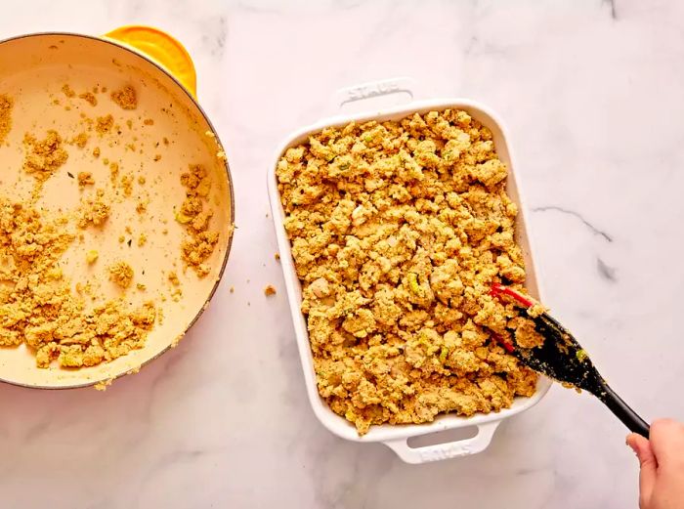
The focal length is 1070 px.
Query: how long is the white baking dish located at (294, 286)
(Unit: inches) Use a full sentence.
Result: Measured end to end, the white baking dish located at (294, 286) is approximately 13.4 in.
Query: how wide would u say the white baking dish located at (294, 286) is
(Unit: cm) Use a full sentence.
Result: The breadth of the white baking dish located at (294, 286) is about 21.7 cm.
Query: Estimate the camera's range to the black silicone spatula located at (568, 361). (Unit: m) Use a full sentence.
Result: Seen from the camera, the black silicone spatula located at (568, 361) lies at a depth of 0.933 m.
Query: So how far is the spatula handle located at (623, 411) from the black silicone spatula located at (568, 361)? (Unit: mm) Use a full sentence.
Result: Measured in 3D, the distance from the spatula handle located at (623, 411) to the black silicone spatula located at (568, 361) is 63 mm.
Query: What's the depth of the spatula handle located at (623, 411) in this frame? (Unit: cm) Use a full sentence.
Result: The spatula handle located at (623, 411) appears at a camera distance of 91.4 cm.
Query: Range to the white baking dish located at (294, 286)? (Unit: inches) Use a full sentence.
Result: The white baking dish located at (294, 286) sits 37.2 in from the camera.
